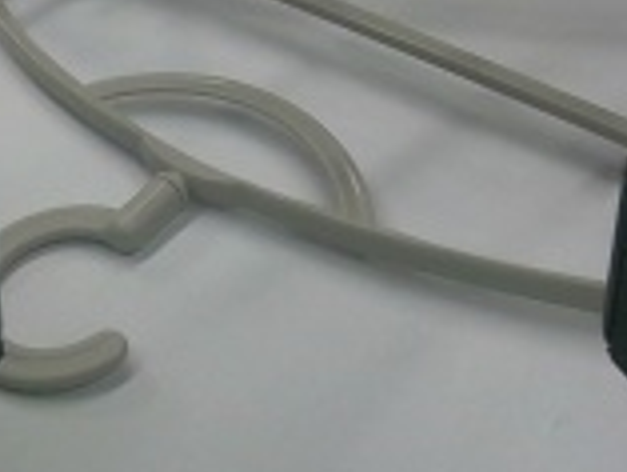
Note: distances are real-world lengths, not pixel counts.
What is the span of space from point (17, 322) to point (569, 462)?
0.15 metres

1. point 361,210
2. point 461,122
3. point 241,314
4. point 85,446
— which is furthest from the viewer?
point 461,122

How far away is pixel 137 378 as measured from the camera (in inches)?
9.07

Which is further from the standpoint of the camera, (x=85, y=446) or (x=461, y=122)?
(x=461, y=122)

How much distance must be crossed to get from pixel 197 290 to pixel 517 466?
97 millimetres

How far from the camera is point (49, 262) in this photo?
25.6cm

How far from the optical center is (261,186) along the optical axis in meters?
0.28

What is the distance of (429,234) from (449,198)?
18 mm

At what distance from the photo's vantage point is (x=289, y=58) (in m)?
0.34

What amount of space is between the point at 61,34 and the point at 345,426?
0.21 meters

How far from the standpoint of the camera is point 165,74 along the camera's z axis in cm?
32.0

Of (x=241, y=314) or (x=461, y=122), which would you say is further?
(x=461, y=122)

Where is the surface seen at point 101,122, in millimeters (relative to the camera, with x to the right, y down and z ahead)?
(-75, -40, 297)

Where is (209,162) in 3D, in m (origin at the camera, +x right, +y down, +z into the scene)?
(-0.036, -0.025, 0.292)

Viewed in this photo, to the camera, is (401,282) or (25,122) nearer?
(401,282)

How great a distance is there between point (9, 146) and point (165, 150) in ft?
0.18

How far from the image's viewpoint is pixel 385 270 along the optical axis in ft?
0.87

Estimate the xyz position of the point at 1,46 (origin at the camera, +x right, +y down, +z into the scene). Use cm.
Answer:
(-12.6, -7.6, 33.4)

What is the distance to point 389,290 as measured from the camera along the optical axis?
25.8 centimetres

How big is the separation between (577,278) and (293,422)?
94mm

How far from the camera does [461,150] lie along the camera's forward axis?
1.002 feet

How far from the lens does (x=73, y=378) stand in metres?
0.23

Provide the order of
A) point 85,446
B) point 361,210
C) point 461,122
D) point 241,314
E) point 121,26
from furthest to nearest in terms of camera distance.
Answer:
point 121,26, point 461,122, point 361,210, point 241,314, point 85,446
